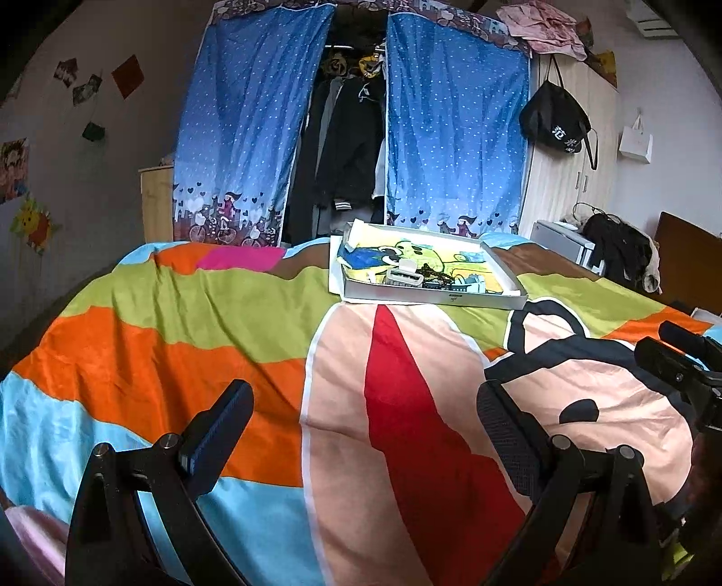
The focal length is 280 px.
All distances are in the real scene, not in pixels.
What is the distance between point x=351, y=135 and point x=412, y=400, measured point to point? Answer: about 106.4 cm
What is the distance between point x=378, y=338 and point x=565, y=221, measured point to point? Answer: about 134.0 cm
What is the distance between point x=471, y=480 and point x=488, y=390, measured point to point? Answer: about 20.4 cm
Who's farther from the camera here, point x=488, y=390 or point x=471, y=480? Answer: point x=471, y=480
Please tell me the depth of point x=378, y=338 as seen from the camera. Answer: about 40.4 cm
